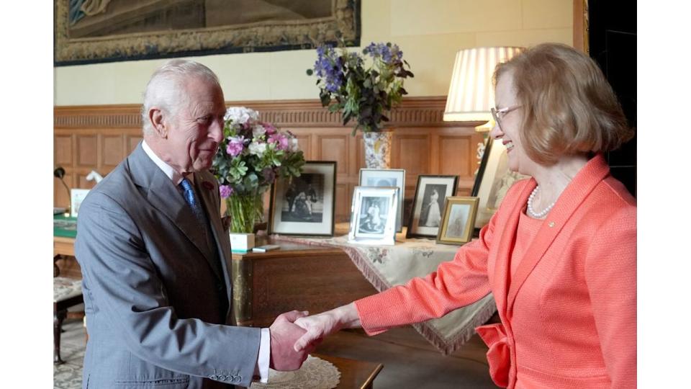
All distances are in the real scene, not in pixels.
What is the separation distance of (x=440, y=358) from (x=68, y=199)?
153 inches

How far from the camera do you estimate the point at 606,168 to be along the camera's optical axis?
1.60m

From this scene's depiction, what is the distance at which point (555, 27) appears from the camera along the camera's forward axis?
4.42m

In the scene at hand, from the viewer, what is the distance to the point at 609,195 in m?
1.53

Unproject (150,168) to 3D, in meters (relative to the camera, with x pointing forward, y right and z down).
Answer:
(1.84, -0.54, -0.07)

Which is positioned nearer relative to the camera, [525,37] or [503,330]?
[503,330]

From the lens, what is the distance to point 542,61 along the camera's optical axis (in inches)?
63.8

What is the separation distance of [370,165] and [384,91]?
0.46 meters

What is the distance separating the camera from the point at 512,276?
1.72 meters

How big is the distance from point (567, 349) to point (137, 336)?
104 centimetres

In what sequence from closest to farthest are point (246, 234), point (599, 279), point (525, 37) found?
1. point (599, 279)
2. point (246, 234)
3. point (525, 37)

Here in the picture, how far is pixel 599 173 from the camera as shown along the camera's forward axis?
5.20 ft

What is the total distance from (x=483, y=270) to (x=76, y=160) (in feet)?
17.3

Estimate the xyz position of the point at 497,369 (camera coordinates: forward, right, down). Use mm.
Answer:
(1809, 415, 476)

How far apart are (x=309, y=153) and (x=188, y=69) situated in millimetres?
3460

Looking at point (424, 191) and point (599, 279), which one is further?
point (424, 191)

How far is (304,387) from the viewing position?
7.94ft

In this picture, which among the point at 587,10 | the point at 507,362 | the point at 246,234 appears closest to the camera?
the point at 507,362

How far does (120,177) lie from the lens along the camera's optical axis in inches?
69.7

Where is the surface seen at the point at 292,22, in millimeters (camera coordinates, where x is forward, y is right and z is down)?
(5203, -415, -1347)

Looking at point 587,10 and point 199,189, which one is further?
point 587,10

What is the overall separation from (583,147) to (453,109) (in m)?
2.32

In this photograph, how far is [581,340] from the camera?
1.55 meters
